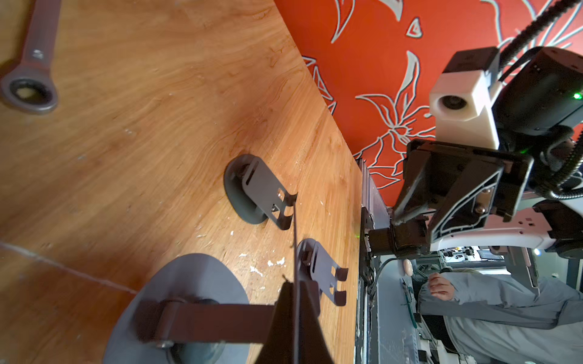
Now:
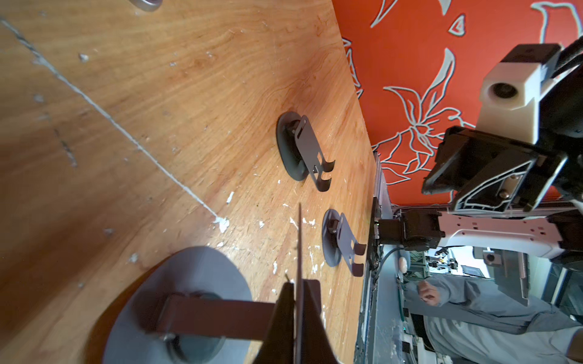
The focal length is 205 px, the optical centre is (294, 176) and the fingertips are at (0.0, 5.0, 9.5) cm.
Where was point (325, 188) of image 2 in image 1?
[286, 226]
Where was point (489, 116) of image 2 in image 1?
[446, 128]
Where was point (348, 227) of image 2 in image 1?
[326, 254]
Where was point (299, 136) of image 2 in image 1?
[249, 181]
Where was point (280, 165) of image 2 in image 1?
[232, 215]
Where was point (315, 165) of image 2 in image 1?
[274, 204]
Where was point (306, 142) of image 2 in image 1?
[259, 184]
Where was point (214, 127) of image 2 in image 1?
[140, 204]
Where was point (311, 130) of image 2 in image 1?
[266, 168]
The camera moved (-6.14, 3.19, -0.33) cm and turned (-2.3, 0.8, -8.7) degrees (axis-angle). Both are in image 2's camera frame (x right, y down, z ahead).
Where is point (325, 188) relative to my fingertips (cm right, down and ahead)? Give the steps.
Match in image 1: (286, 226)
Lens distortion: small
Without the rotation = (286, 226) rotated by (2.3, -0.8, 8.7) degrees = (276, 215)
Parallax in x = 276 - 325 = -49 px
Pixels from centre = 276 - 294 = -18 px
Depth = (focal length · move right - pixels from centre · move ahead) / parallax = (205 · (-6.14) - (-18) · (-0.33)) / (-49) = (-1258.7 - 5.94) / (-49) = -1264.64 / (-49) = 25.8 cm
Right of the camera = (x - centre x) · depth / focal length = (325 - 294) · 25.8 / 205 = 3.9 cm
Down from the camera = (y - centre y) · depth / focal length = (188 - 176) · 25.8 / 205 = 1.5 cm
Offset = (right, down, depth) - fingertips = (3.9, 1.5, 25.8) - (0.0, 5.0, 9.5) = (3.9, -3.5, 16.3) cm
Between the fingers? no
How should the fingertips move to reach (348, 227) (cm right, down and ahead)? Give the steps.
Match in image 1: (326, 254)
Lens distortion: small
Without the rotation = (326, 254) rotated by (2.3, -0.8, 8.7) degrees = (311, 248)
Parallax in x = 311 - 348 = -37 px
Pixels from centre = 311 - 294 = 17 px
Depth = (focal length · move right - pixels from centre · move ahead) / parallax = (205 · (-6.14) - 17 · (-0.33)) / (-37) = (-1258.7 - (-5.61)) / (-37) = -1253.09 / (-37) = 33.9 cm
Right of the camera ≈ 8.9 cm
Down from the camera ≈ 8.0 cm
Offset = (right, down, depth) - fingertips = (8.9, 8.0, 33.9) - (0.0, 5.0, 9.5) = (8.9, 3.0, 24.4) cm
Between the fingers? no
